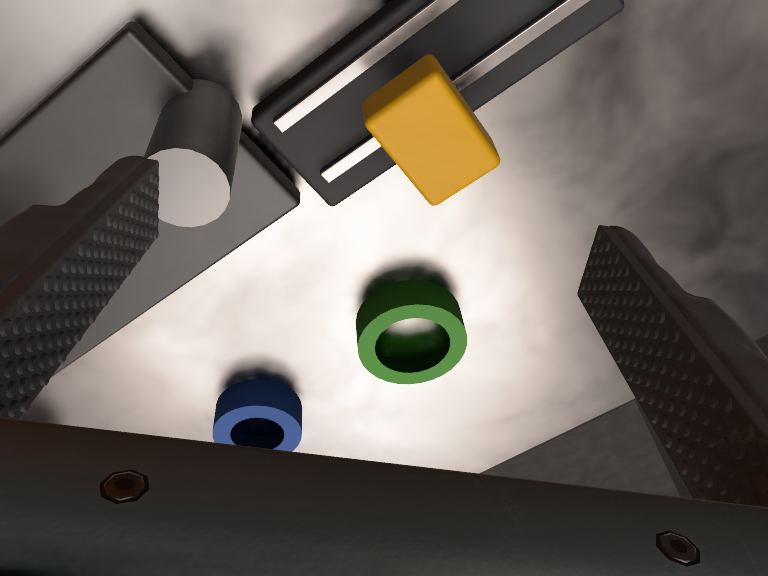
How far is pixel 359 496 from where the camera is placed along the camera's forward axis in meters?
0.074

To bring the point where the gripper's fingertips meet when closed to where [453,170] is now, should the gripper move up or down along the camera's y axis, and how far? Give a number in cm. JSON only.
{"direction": "up", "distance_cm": 3.0}

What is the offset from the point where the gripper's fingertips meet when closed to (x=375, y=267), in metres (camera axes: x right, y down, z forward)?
(-0.003, 0.006, 0.183)

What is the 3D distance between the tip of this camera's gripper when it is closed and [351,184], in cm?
13.2

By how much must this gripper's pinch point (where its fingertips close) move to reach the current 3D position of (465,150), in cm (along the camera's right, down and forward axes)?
(3.4, -3.7, 6.9)

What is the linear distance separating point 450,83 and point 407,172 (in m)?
0.038

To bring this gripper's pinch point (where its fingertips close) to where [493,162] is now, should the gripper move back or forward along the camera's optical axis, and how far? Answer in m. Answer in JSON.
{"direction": "forward", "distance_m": 0.073}

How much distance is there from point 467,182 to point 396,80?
1.97 inches

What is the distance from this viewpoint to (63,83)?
11.72 inches

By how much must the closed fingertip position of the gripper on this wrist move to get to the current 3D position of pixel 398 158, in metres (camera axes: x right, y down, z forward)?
(0.008, -0.034, 0.069)

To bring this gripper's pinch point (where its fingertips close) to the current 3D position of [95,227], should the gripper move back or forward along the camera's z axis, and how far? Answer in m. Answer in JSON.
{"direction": "back", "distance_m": 0.054}

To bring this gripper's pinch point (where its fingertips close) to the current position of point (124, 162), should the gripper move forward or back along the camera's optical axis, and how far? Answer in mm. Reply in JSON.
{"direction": "back", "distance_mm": 19}

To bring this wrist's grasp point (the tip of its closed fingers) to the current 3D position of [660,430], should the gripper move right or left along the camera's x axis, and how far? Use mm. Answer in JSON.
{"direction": "right", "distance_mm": 63}

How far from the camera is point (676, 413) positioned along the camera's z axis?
5.80 inches

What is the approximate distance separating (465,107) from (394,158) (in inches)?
1.33

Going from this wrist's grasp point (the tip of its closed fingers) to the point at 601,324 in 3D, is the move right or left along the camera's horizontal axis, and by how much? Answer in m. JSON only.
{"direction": "right", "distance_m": 0.062}

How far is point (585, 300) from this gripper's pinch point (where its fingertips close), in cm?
6.6

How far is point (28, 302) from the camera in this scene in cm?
12.3

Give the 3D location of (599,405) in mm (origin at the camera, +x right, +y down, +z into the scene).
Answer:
(150, 82, 485)

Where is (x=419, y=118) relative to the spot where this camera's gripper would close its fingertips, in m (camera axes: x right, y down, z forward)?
(0.015, -0.048, 0.058)
